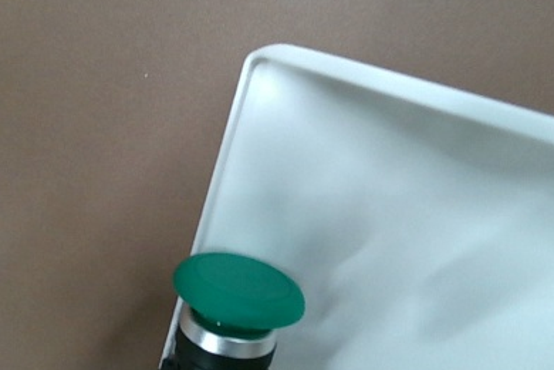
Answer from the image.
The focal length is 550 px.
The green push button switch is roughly 4.5 centimeters across.
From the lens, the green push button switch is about 19.1 centimeters away.
